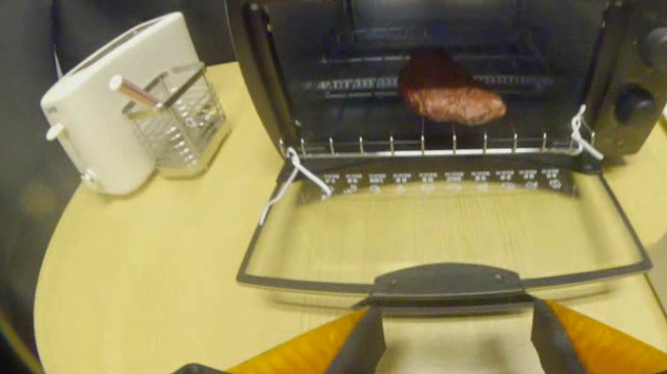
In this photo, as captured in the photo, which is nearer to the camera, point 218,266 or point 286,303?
point 286,303

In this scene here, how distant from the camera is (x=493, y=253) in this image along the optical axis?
0.223m

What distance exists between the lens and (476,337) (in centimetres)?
18.7

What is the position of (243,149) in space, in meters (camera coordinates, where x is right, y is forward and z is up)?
(-0.110, 0.392, 0.047)

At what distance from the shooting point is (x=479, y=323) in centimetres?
19.3

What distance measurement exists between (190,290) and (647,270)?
0.347m

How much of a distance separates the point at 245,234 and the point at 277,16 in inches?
8.14

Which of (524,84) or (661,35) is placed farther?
(524,84)

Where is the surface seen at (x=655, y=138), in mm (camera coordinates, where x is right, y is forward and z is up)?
(355, 244, 58)

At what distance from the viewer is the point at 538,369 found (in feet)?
0.510

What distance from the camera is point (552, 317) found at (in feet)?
0.353

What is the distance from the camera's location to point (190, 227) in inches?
12.74

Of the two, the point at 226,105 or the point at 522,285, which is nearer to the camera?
the point at 522,285

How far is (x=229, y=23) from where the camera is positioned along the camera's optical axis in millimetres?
215

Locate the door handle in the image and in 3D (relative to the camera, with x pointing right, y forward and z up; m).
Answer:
(449, 282), at (0.062, 0.174, -0.062)

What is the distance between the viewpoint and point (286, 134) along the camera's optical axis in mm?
301

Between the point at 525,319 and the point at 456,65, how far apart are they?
24.7cm

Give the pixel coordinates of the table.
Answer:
[134,279]

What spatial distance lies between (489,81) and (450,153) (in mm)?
115
